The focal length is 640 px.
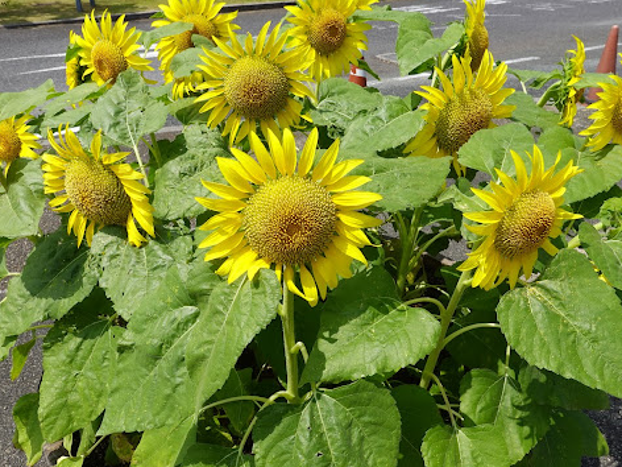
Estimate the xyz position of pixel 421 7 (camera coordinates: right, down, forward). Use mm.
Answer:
(2815, -5781, 16267)

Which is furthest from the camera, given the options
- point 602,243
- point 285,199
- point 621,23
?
point 621,23

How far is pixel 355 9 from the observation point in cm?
209

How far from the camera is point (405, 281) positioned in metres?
2.10

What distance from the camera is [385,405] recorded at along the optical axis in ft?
4.57

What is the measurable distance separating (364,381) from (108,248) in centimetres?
71

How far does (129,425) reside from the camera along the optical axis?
1.40 meters

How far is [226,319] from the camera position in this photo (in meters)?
1.32

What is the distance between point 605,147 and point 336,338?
1052 millimetres

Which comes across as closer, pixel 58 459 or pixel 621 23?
pixel 58 459

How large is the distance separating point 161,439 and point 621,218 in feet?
4.29

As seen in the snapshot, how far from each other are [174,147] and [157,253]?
542 millimetres

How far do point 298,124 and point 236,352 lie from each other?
2.73 ft

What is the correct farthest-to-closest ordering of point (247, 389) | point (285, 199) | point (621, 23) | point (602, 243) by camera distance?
point (621, 23) > point (247, 389) > point (602, 243) > point (285, 199)

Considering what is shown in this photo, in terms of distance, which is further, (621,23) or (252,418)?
(621,23)

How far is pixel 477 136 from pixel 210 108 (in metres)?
0.72

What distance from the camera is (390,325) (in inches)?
57.0

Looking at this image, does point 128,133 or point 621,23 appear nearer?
point 128,133

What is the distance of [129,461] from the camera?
1998mm

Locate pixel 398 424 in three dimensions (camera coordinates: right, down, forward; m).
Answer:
(0.19, 0.41, 1.37)

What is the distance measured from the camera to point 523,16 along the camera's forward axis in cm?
1497

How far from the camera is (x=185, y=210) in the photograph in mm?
1498

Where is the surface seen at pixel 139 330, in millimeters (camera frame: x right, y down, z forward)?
(-396, 223, 1469)
